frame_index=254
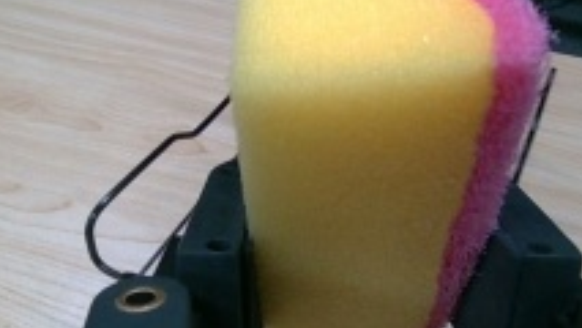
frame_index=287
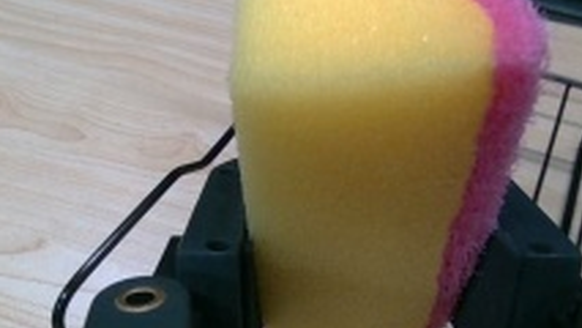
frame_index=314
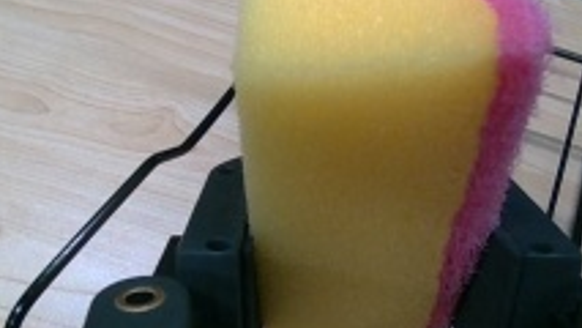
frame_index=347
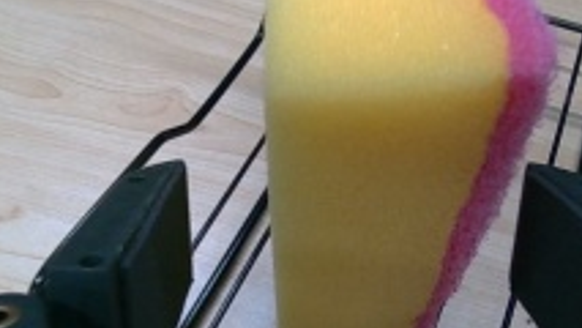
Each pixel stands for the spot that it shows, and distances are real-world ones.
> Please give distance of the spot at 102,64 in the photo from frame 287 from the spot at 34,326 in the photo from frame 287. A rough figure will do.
about 156 mm
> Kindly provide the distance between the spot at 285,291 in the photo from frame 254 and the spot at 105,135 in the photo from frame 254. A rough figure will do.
about 296 mm
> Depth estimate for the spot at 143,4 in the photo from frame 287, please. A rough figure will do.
about 362 mm
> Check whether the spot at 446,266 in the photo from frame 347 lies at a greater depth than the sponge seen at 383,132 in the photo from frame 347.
yes
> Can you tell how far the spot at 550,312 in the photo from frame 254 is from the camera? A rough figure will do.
about 74 mm
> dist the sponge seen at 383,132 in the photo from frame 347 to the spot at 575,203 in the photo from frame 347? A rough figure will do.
about 40 mm
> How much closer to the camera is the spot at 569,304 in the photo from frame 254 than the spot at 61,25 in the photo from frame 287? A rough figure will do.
274 mm
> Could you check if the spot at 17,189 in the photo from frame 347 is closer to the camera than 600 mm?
yes
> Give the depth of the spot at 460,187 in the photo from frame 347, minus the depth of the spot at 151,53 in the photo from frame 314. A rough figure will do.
-206 mm
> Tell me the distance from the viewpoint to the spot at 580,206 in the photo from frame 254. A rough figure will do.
about 298 mm
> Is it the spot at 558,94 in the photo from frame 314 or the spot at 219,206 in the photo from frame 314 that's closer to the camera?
the spot at 219,206 in the photo from frame 314
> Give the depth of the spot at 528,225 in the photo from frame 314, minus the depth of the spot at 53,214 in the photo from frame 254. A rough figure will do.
-225 mm
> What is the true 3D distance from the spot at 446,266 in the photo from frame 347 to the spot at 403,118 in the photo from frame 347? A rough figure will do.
about 32 mm
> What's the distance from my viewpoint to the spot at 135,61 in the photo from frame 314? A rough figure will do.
about 273 mm
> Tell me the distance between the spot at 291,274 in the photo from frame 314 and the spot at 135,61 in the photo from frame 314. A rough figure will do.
about 221 mm
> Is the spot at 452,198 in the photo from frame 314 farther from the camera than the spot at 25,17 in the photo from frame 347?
no
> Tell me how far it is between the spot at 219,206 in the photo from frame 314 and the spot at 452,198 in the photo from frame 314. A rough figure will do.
about 37 mm
